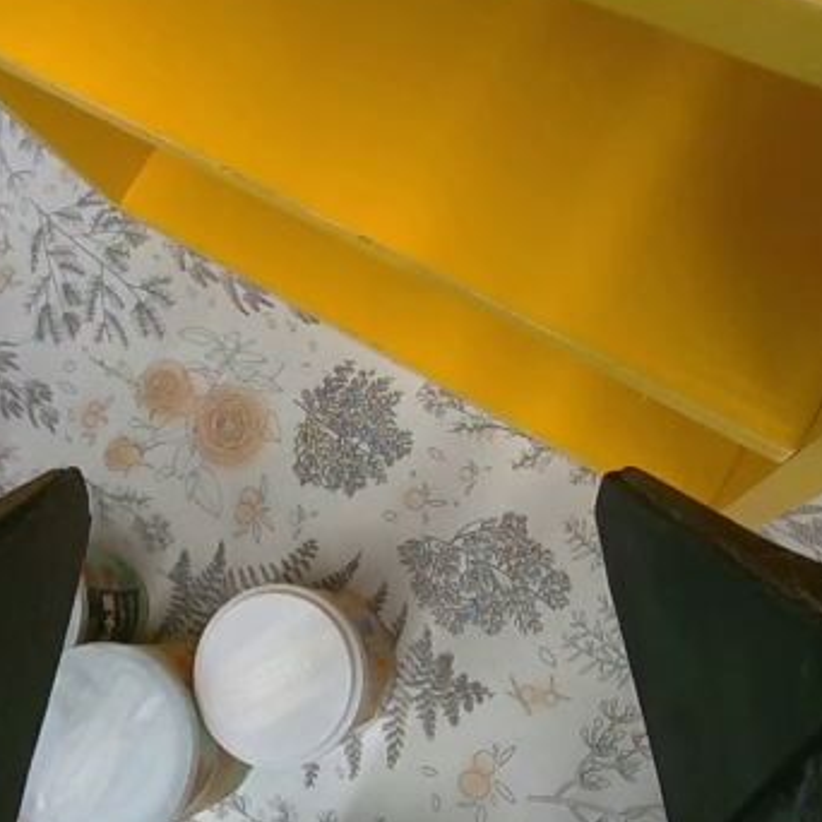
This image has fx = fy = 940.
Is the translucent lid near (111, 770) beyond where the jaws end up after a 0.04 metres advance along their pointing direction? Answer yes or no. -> no
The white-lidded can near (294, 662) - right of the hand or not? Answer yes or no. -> no
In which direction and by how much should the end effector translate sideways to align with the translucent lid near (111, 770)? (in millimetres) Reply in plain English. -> The sideways correction needed to align the end effector with the translucent lid near (111, 770) is 85 millimetres to the left.
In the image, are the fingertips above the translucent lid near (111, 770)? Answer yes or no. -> Yes.
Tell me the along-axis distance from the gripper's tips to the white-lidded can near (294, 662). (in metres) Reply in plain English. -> Moving straight along its axis, the tool tip reaches the level of the white-lidded can near (294, 662) after 0.057 metres.
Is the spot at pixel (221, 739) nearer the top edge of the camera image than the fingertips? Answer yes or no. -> No.
